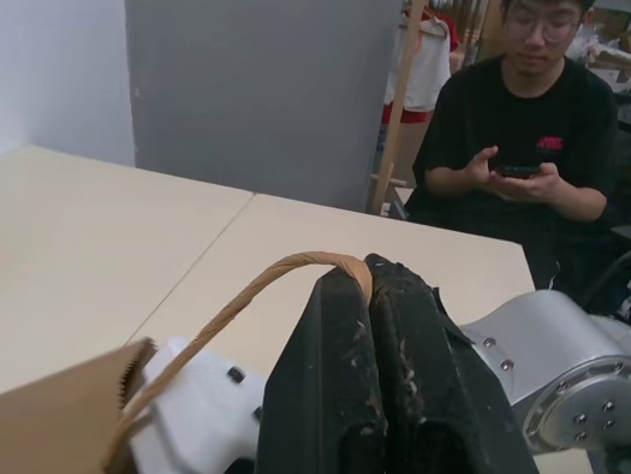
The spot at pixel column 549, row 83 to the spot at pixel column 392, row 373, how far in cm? 103
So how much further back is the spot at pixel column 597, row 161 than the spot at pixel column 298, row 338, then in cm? 88
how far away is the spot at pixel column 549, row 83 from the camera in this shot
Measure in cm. 93
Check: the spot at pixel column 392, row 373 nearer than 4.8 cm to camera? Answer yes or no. no
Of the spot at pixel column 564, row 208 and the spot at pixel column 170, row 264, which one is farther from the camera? spot at pixel column 564, row 208
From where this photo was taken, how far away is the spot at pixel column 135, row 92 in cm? 101
